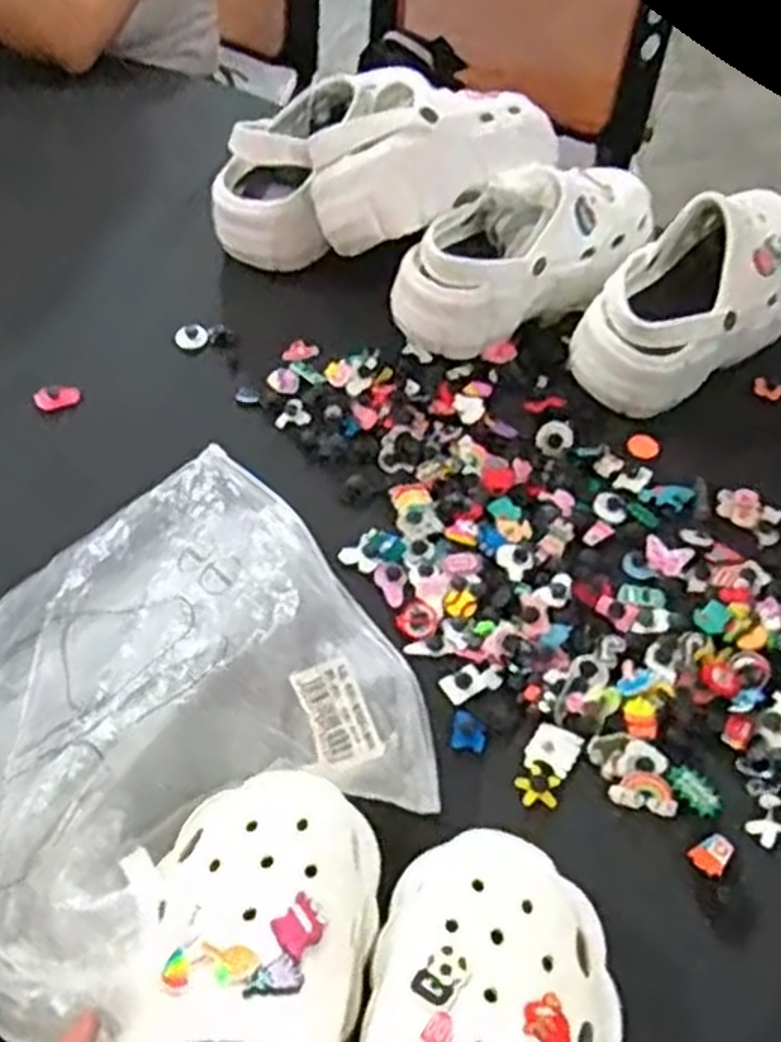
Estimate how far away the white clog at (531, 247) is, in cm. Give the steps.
Edges: (389, 310), (649, 194)
Real size: about 23.6 cm
Size in pixels = sqrt((649 - 389)^2 + (310 - 194)^2) = 285 px
Focal length: about 960 px
Depth = focal length * real size / size in pixels = 960 * 23.6 / 285 = 79.5 cm
